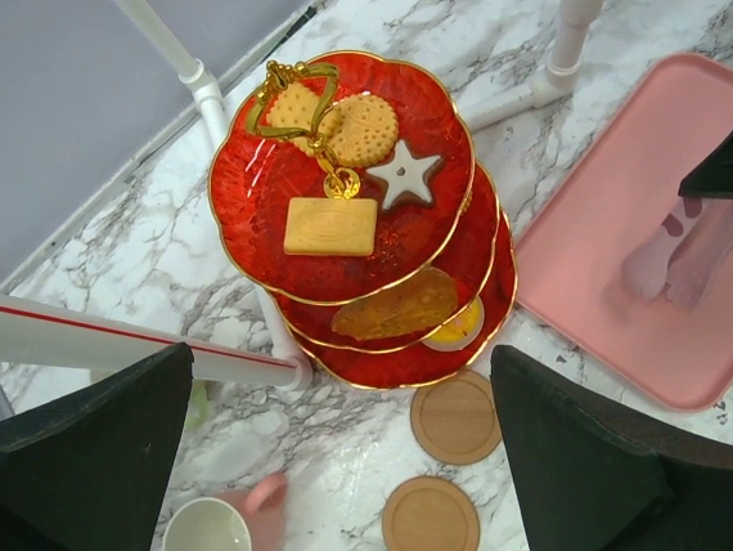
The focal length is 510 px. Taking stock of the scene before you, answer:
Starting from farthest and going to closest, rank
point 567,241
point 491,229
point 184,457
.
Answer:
point 184,457 > point 567,241 > point 491,229

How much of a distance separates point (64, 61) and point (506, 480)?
597mm

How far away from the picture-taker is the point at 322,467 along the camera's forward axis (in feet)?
1.635

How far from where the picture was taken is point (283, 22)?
0.647 m

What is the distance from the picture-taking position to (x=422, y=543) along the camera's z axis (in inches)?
17.95

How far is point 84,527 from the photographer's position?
90 millimetres

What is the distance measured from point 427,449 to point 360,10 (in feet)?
1.687

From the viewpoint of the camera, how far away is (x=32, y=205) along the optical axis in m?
0.608

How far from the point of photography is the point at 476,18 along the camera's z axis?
1.914ft

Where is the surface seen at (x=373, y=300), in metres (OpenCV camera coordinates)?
(0.005, 0.019, 0.375)

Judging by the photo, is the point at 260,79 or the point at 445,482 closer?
the point at 445,482

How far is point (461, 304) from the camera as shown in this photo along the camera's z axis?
0.365 meters

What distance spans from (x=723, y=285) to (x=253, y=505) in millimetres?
460

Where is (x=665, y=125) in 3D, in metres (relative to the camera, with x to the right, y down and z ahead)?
(0.297, -0.149, 0.503)

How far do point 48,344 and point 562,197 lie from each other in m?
0.460

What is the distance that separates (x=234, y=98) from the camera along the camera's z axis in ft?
2.075

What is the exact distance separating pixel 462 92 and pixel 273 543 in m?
0.502

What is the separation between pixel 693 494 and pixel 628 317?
459 mm

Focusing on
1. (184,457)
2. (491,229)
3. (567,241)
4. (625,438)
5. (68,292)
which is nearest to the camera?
(625,438)

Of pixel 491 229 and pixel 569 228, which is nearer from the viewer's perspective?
pixel 491 229

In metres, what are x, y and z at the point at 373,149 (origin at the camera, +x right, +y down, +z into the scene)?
(0.004, -0.076, 0.309)

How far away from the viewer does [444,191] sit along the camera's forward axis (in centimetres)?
29.4

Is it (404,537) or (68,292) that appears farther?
(68,292)
